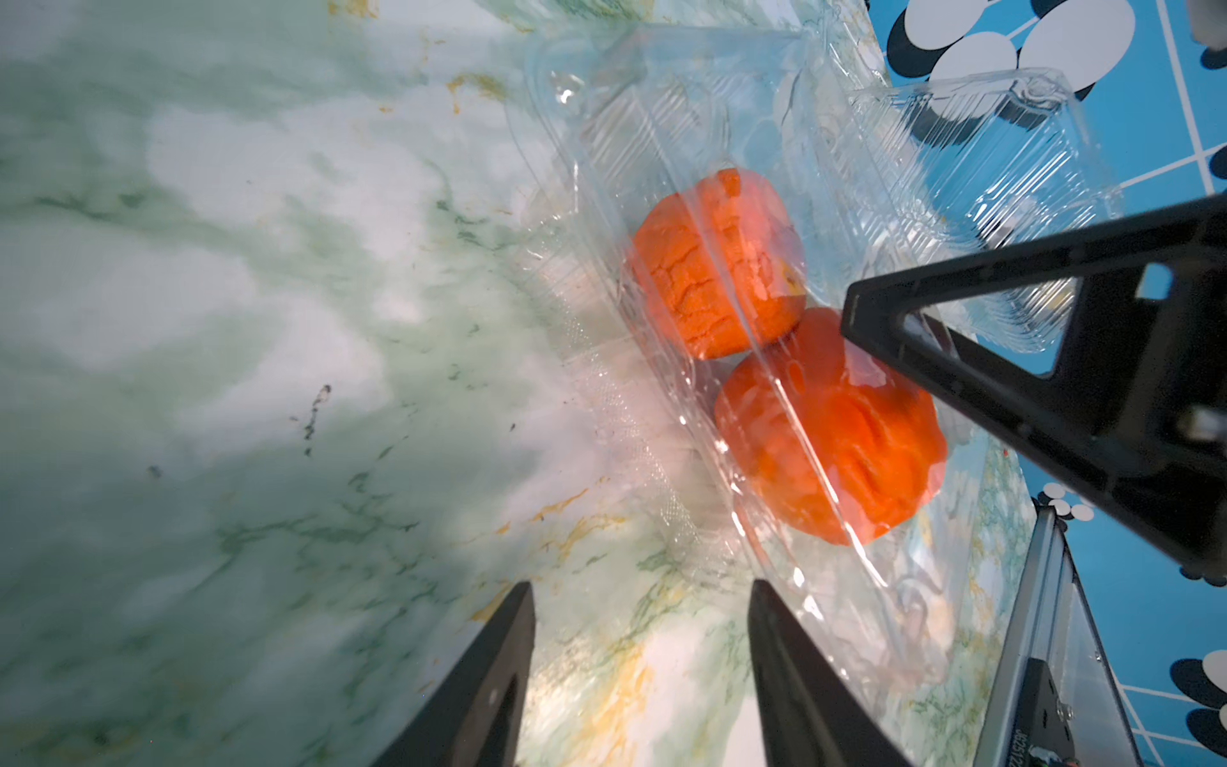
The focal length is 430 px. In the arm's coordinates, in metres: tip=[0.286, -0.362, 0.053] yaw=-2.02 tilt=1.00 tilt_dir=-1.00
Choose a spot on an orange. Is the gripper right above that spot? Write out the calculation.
Orange: at (866, 417)
Where the gripper would land: (549, 584)
Error right in the picture ≈ 0.066 m
Error up in the picture ≈ 0.043 m
Picture right, in the arm's axes = (cos(yaw), sin(yaw)) = (cos(-2.02), sin(-2.02)) = (-0.434, -0.901)
Picture up, in the arm's axes = (-sin(yaw), cos(yaw)) = (0.901, -0.434)
Move = error right · picture right + error up · picture up = 0.066 · (-0.434, -0.901) + 0.043 · (0.901, -0.434) = (0.010, -0.078) m
Goal = tip + move = (0.286, -0.362) + (0.010, -0.078) = (0.296, -0.440) m
Distance to move = √(0.010² + (-0.078)²) = 0.079 m
Lined up (within 0.02 m)? 0.079 ≥ 0.02, so no
